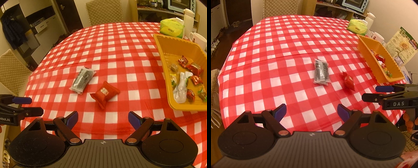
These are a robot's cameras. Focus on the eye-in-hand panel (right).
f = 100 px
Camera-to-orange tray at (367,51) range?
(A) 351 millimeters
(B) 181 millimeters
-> A
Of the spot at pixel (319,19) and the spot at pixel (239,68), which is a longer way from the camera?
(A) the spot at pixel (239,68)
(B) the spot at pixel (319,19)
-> B
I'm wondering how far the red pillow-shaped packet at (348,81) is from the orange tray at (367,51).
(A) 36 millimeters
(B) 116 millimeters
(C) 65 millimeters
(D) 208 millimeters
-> D
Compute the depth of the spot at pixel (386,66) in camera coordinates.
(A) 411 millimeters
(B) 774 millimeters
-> A
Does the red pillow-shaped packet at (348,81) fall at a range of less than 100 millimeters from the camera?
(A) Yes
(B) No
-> B
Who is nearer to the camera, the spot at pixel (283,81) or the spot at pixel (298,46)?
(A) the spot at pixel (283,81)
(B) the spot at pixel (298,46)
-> A
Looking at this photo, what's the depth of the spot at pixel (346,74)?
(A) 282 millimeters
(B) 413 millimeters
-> A
